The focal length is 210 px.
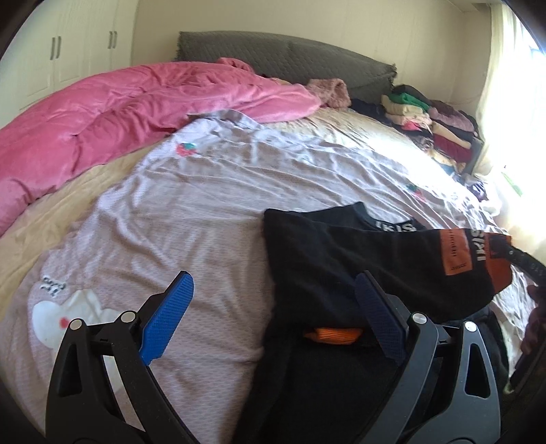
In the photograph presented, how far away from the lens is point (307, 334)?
155 mm

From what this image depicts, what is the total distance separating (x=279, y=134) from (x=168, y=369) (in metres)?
0.588

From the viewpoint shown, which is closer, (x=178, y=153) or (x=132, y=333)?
(x=132, y=333)

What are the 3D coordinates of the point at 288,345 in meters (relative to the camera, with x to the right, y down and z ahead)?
(0.013, 0.103, 0.148)

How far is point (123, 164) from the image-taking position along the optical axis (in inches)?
15.49

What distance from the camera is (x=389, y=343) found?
64 mm

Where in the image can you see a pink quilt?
(102, 113)

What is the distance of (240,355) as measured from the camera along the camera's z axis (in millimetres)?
147

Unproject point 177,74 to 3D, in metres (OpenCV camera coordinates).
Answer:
(-0.423, -0.643, 0.708)

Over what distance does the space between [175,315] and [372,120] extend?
1.748 m

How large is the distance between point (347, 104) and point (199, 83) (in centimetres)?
124.7

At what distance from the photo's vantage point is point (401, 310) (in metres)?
0.071

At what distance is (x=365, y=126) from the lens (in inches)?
44.59

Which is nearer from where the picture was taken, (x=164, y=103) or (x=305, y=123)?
(x=164, y=103)

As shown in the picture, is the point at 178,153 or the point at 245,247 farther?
the point at 178,153

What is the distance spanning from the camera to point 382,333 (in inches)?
2.86

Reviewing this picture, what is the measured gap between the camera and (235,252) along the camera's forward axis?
9.28 inches

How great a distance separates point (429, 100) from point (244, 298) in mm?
2189
